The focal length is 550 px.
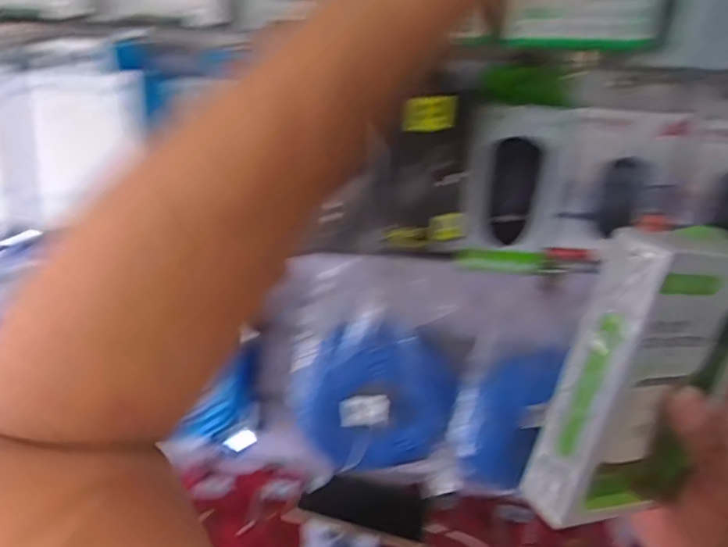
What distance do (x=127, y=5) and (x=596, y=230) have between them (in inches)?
17.67

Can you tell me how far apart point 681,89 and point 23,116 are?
54.4 centimetres

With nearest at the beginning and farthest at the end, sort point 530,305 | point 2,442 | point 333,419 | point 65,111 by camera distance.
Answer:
point 2,442
point 65,111
point 530,305
point 333,419

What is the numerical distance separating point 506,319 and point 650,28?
0.29 m

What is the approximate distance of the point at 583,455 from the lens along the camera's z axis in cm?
29.6

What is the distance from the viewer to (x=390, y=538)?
62.6 centimetres

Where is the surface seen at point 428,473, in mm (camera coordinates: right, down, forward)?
(80, 248, 688)

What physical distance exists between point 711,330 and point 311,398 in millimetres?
426

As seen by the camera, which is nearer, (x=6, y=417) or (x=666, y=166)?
(x=6, y=417)

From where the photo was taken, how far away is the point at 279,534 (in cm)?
77.5

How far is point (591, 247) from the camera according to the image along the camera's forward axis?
20.28 inches

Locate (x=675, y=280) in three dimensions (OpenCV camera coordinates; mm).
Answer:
(146, 3, 260)

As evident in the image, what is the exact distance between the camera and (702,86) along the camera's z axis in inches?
18.47

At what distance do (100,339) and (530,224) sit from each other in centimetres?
41.5

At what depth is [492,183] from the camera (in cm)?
49.9

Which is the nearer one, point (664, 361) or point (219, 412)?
point (664, 361)

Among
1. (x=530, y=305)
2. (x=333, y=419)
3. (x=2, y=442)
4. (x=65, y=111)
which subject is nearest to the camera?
(x=2, y=442)

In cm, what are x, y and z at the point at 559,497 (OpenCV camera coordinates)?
(10.8, 12.4, 30.7)

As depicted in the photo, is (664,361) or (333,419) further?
(333,419)

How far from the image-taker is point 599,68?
0.47m

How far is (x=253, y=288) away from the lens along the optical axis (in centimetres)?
19.4

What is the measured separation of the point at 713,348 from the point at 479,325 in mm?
291

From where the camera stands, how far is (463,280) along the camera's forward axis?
55.3 cm
